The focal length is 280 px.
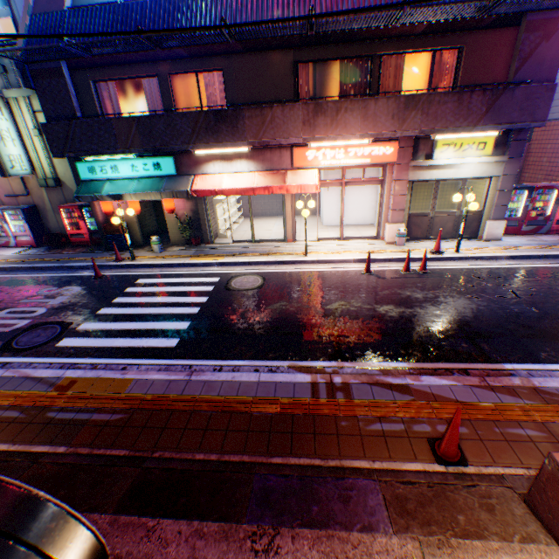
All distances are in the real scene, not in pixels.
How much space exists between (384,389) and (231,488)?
2.98 metres

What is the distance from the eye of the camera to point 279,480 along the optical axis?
11.9ft

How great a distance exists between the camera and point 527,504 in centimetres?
318

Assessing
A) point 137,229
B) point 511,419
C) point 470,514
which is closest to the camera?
point 470,514

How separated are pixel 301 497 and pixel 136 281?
9.50m

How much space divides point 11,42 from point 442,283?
19.9m

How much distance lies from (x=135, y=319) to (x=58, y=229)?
457 inches

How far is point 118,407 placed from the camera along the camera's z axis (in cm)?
496

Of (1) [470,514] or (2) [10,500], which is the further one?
(1) [470,514]

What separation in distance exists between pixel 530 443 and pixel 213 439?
4601mm

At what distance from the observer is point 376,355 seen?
6.11 m

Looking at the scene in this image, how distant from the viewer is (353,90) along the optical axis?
10.7 meters

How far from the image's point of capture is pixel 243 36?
355 inches

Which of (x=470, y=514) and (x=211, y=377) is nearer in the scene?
(x=470, y=514)

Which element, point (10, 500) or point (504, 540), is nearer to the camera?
point (10, 500)

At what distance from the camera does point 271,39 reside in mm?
9141

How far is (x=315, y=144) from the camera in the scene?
34.3ft

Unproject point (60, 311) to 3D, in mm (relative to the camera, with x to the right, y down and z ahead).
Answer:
(-6868, 1001, 8773)

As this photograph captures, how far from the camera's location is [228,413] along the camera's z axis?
4719mm

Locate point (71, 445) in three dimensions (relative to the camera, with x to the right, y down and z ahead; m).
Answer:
(-3.24, 2.58, 4.35)

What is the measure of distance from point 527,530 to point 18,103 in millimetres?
20813

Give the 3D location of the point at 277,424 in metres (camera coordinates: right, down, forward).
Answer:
(-0.03, 2.33, 4.47)

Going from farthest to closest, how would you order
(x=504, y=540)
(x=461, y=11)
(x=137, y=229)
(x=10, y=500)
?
(x=137, y=229), (x=461, y=11), (x=504, y=540), (x=10, y=500)
